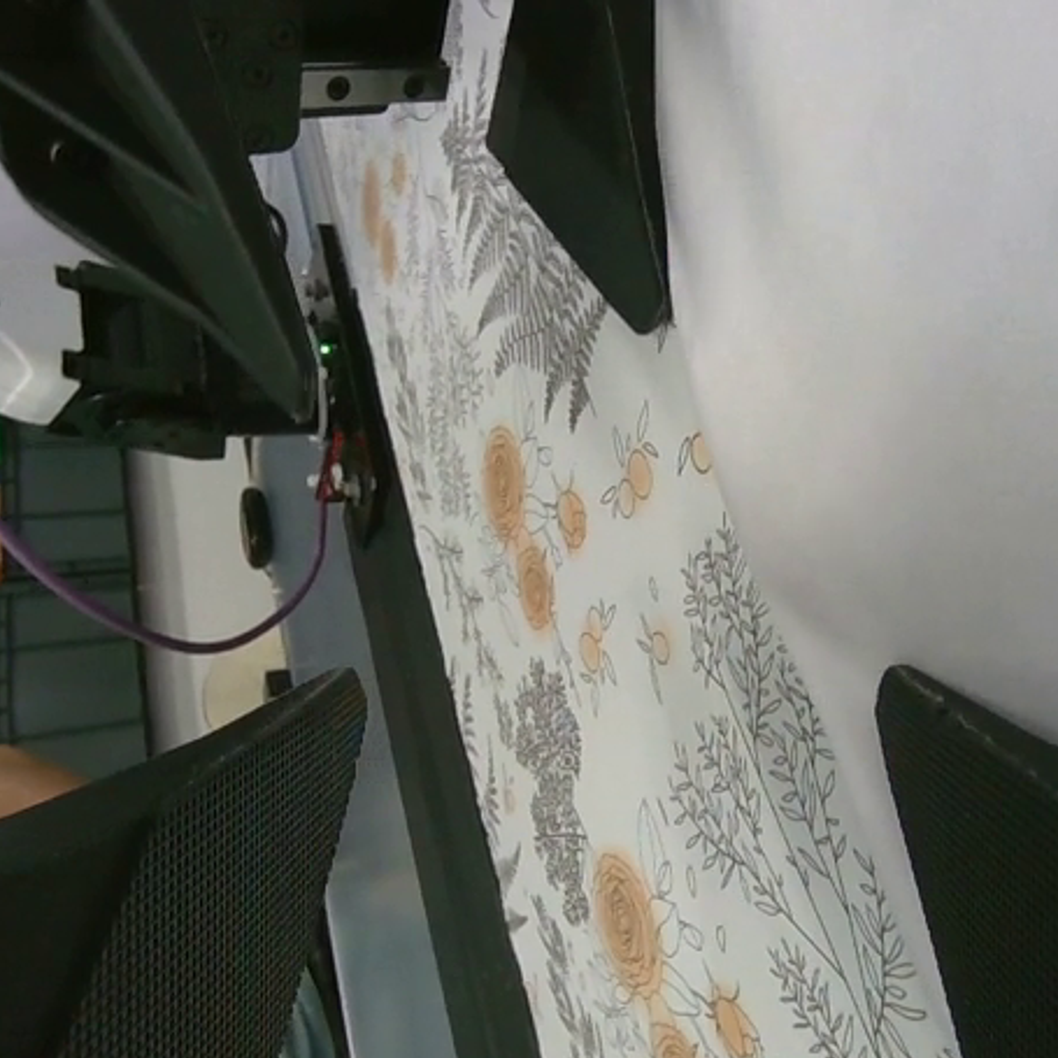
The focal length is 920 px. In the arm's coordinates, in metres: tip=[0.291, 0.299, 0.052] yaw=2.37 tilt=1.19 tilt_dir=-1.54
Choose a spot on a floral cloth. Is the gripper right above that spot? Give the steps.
Floral cloth: pixel (710, 942)
Going straight down, the gripper lands at: (811, 655)
Error right in the picture ≈ -0.038 m
Error up in the picture ≈ -0.080 m
Picture right, in the arm's axes = (cos(yaw), sin(yaw)) = (cos(2.37), sin(2.37)) = (-0.717, 0.697)
Picture up, in the arm's axes = (-sin(yaw), cos(yaw)) = (-0.697, -0.717)
Move = error right × picture right + error up × picture up = -0.038 × (-0.717, 0.697) + (-0.080) × (-0.697, -0.717) = (0.083, 0.031) m
Goal = tip + move = (0.291, 0.299) + (0.083, 0.031) = (0.374, 0.330) m
Length of the move = √(0.083² + 0.031²) = 0.089 m
Lined up (within 0.02 m)? 0.089 ≥ 0.02, so no
